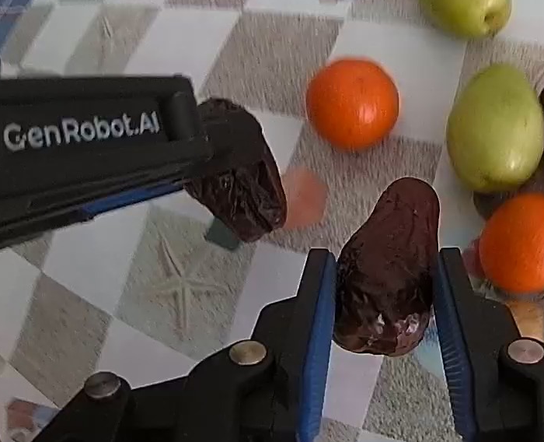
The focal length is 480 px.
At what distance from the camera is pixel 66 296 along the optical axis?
0.245 m

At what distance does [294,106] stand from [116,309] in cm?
13.3

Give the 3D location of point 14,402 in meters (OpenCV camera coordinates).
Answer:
(-0.155, 0.110, 0.238)

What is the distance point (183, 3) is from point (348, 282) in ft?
0.741

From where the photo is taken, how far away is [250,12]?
0.252 meters

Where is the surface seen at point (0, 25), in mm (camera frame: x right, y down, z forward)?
(-271, -166, 377)

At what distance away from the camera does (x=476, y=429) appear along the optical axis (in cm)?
6.6

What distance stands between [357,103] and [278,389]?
0.126m

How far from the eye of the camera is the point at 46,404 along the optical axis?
0.751ft

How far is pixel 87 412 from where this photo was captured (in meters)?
0.072

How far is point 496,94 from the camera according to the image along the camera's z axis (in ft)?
0.495

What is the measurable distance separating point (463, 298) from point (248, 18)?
8.28 inches

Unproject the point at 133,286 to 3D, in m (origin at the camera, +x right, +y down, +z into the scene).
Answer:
(-0.069, 0.033, 0.228)

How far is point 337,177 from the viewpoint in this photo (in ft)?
0.663

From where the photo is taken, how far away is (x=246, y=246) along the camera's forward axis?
8.21 inches

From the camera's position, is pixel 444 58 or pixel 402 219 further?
pixel 444 58

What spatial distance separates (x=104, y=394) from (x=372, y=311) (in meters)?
0.070

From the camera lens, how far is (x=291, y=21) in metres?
0.239

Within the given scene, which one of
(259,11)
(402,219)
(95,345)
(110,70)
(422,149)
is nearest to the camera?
(402,219)

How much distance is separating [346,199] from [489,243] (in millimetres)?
67

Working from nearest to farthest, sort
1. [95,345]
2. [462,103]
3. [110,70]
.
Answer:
[462,103] < [95,345] < [110,70]

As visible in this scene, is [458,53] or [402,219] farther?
[458,53]

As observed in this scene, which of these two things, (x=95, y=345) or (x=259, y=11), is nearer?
(x=95, y=345)
